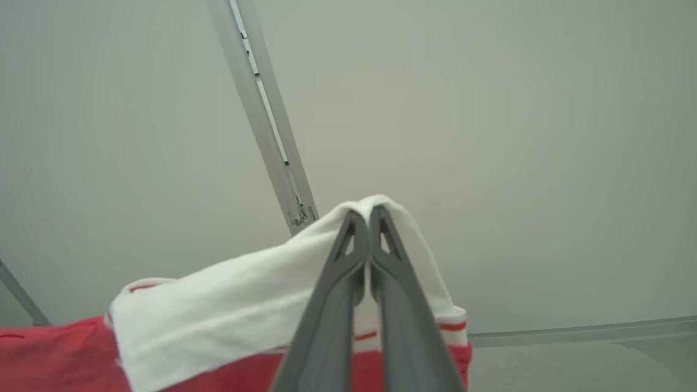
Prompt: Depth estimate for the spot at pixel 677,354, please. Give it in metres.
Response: That's 0.636 metres.

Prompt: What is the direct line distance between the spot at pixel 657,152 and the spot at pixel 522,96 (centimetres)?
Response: Just about 28.3 centimetres.

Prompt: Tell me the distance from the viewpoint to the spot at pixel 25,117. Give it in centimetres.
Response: Roughly 68.9 centimetres.

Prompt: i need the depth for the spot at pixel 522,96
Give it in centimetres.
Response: Estimated at 52.6 centimetres.

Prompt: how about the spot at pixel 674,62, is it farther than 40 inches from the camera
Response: No

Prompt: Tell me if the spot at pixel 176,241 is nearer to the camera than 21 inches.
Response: No

